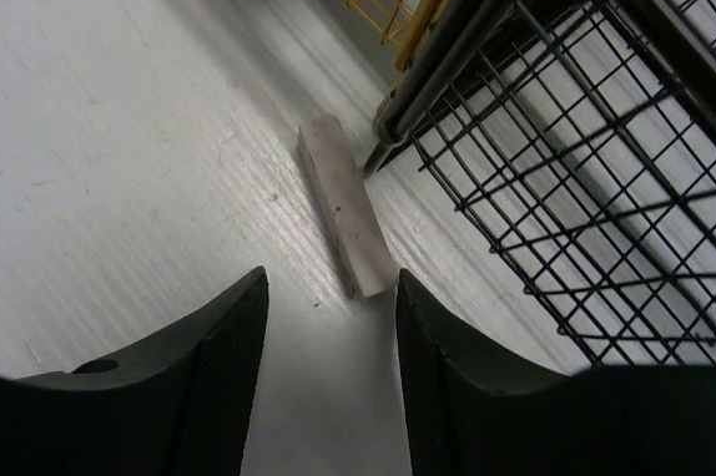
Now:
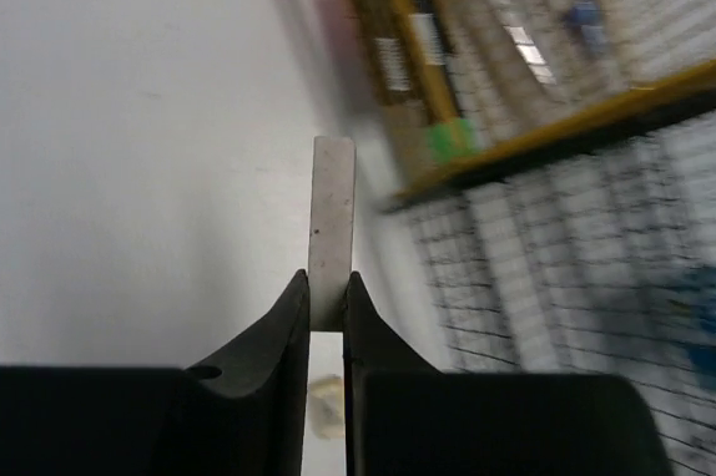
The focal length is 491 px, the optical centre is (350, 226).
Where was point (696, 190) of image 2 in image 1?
out of view
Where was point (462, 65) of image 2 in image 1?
out of view
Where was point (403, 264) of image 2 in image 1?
[454, 242]
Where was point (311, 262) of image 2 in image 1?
moved
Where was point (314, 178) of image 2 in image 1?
moved
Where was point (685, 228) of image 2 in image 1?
out of view
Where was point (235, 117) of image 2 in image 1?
[14, 79]
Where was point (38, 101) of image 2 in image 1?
out of view
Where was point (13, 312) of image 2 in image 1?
out of view
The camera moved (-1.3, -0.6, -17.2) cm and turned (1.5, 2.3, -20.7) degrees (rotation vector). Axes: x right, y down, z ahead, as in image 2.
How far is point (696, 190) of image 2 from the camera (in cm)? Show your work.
In image 1: out of view, so can't triangulate
Estimated depth ≈ 38.5 cm
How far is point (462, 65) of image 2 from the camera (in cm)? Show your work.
In image 1: out of view, so can't triangulate
Estimated depth ≈ 34.4 cm
